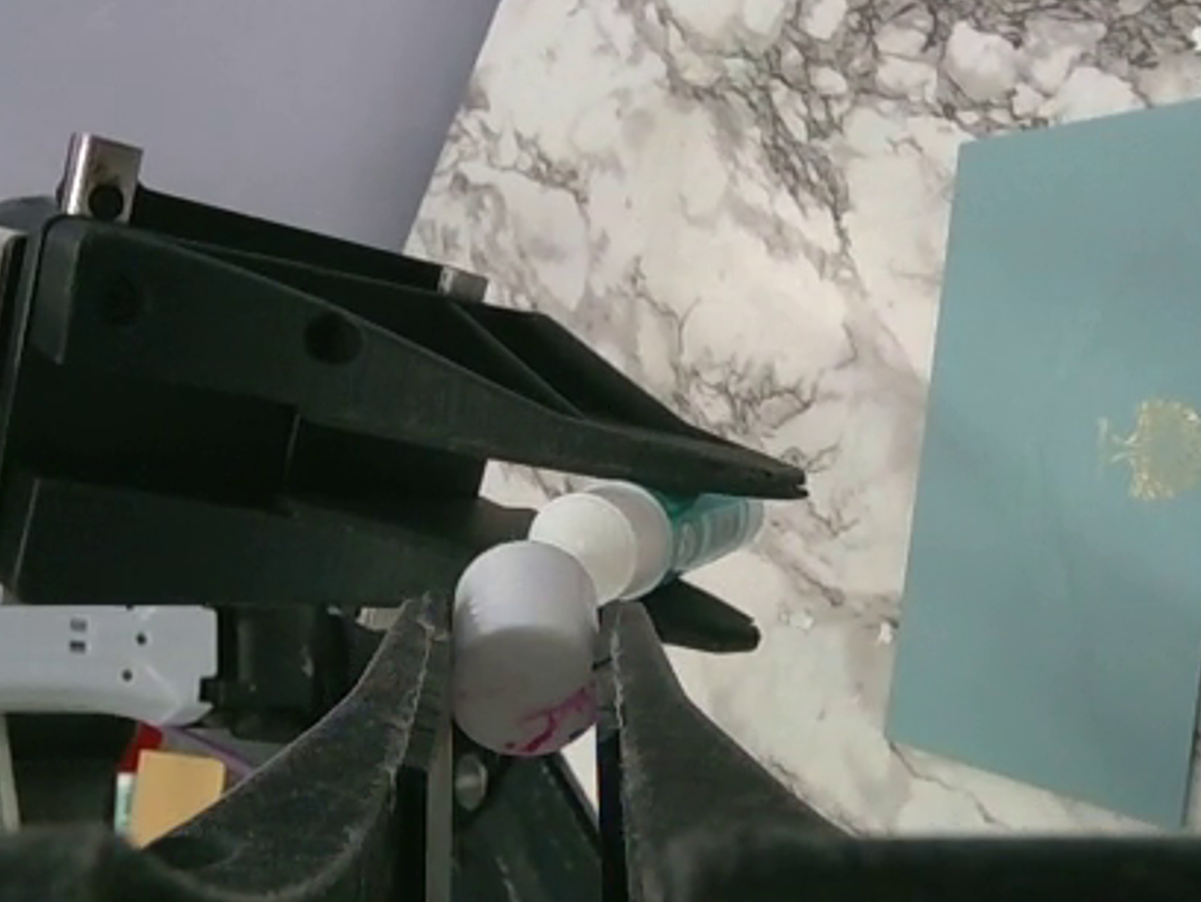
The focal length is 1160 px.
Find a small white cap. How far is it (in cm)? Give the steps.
Location: (521, 594)
Edge pixels: (524, 542), (524, 753)
Apparent size = 753 - 542 = 211 px
Real size ≈ 2.7 cm
Distance from the camera = focal length · real size / apparent size = 1160 · 2.7 / 211 = 14.8 cm
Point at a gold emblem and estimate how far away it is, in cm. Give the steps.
Location: (1161, 453)
Edge pixels: (1139, 410), (1173, 494)
Apparent size = √((1173 - 1139)² + (494 - 410)²) = 91 px
Real size ≈ 2.8 cm
Distance from the camera = focal length · real size / apparent size = 1160 · 2.8 / 91 = 35.7 cm
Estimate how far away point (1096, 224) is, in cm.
37.8
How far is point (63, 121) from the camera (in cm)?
70.2
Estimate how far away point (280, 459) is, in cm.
20.7
